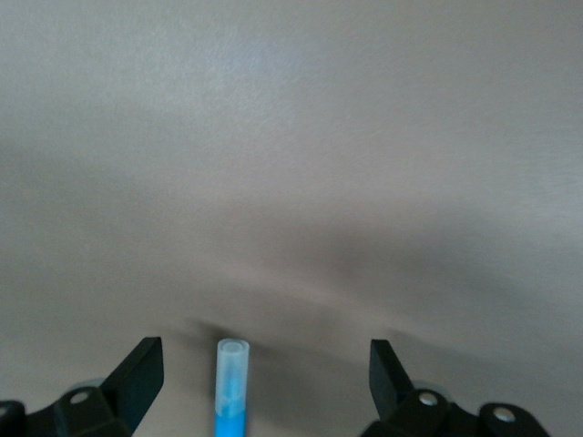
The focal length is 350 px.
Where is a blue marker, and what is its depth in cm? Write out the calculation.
Location: (230, 387)
Edge pixels: (215, 387), (246, 388)
Size in the image = √((246 - 215)² + (388 - 387)²) = 31 px
Physical size ≈ 1.5 cm
Distance = focal length · physical size / size in the image = 350 · 1.5 / 31 = 16.9 cm
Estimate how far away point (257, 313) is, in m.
0.174
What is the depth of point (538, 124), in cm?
14.6
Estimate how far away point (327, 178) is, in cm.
16.0
